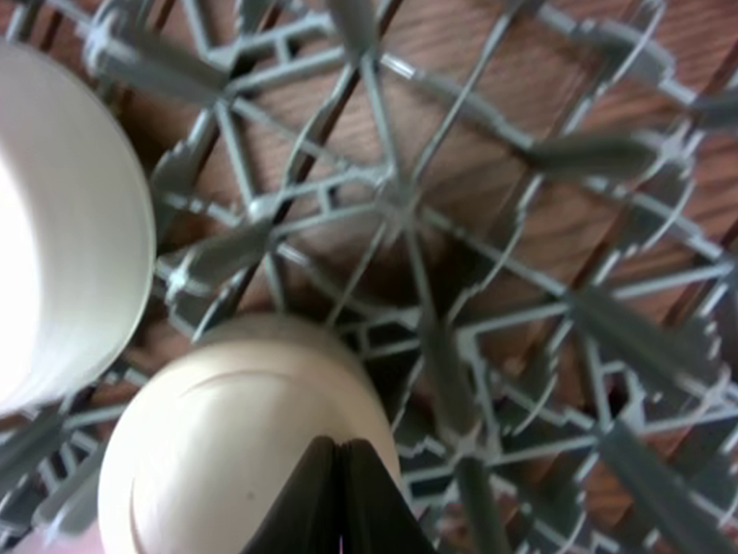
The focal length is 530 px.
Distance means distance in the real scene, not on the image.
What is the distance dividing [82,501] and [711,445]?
0.207m

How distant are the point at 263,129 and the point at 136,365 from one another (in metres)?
0.104

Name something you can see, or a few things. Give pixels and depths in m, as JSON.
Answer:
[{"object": "cup", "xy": [214, 455], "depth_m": 0.104}]

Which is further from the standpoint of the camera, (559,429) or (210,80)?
(559,429)

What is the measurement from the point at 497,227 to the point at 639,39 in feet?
0.223

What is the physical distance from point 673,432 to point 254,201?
6.84 inches

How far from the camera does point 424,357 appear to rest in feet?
0.575

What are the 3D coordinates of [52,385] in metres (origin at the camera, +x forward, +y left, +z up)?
(0.140, 0.087, -0.030)

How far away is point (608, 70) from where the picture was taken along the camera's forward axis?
169 mm

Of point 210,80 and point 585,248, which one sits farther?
point 585,248

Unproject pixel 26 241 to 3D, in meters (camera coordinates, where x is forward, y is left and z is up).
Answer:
(0.114, 0.077, 0.008)

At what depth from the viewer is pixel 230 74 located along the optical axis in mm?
173

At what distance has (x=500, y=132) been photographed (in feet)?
0.579

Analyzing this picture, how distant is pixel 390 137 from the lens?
180mm

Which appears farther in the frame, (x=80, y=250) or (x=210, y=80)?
(x=210, y=80)

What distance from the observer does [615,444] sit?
0.608 feet

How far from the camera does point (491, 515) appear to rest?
0.540 ft

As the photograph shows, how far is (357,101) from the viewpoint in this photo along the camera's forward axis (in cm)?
18.3
